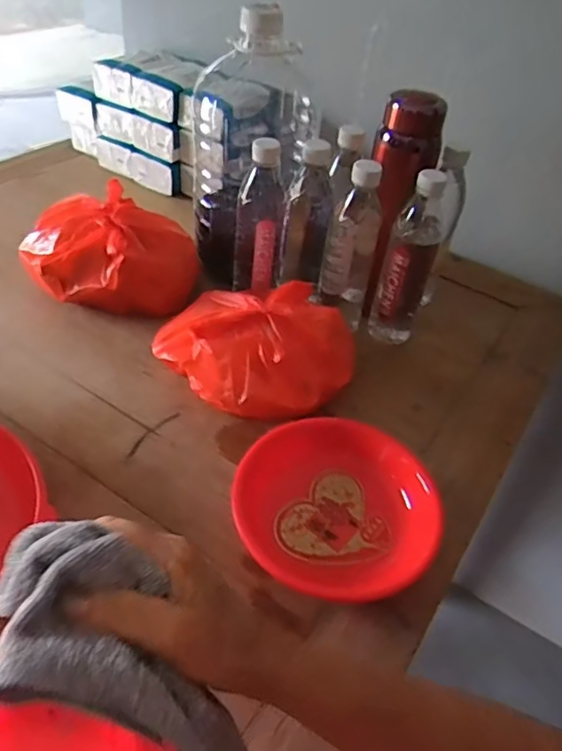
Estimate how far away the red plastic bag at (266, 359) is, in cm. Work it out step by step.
Edges: (152, 350), (354, 350)
Actual span ≈ 23.6 cm
Span in the image = 354 - 152 = 202 px
Focal length ≈ 580 px
Depth = focal length * actual span / span in the image = 580 * 23.6 / 202 = 67.8 cm
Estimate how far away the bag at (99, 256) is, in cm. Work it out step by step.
Edges: (46, 209), (182, 309)
Actual span ≈ 21.8 cm
Span in the image = sqrt((182 - 46)^2 + (309 - 209)^2) = 169 px
Depth = focal length * actual span / span in the image = 580 * 21.8 / 169 = 74.8 cm
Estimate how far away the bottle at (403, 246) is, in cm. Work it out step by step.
Edges: (435, 169), (386, 342)
Actual span ≈ 21.8 cm
Span in the image = sqrt((435 - 386)^2 + (342 - 169)^2) = 180 px
Depth = focal length * actual span / span in the image = 580 * 21.8 / 180 = 70.2 cm
